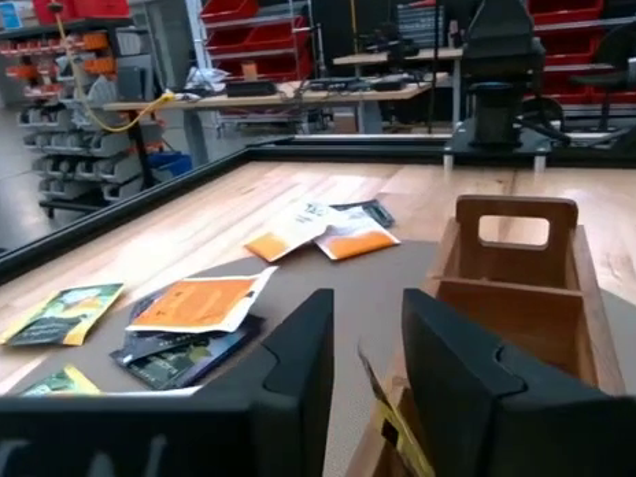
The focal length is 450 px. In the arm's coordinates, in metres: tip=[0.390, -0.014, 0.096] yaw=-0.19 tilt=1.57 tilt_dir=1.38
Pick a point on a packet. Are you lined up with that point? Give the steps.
Packet: pixel (395, 422)
Where the gripper would land if lowered straight down: (371, 468)
Gap right in the picture ≈ 0.009 m
Gap up in the picture ≈ 0.017 m
Picture right, in the arm's axes = (cos(yaw), sin(yaw)) = (cos(-0.19), sin(-0.19)) = (0.982, -0.189)
Picture up, in the arm's axes = (-sin(yaw), cos(yaw)) = (0.189, 0.982)
Move = gap right · picture right + gap up · picture up = 0.009 · (0.982, -0.189) + 0.017 · (0.189, 0.982) = (0.012, 0.015) m
Target = tip + move = (0.390, -0.014) + (0.012, 0.015) = (0.402, 0.001) m
Distance to move = √(0.012² + 0.015²) = 0.019 m
Lined up (within 0.02 m)? 0.019 < 0.02, so yes
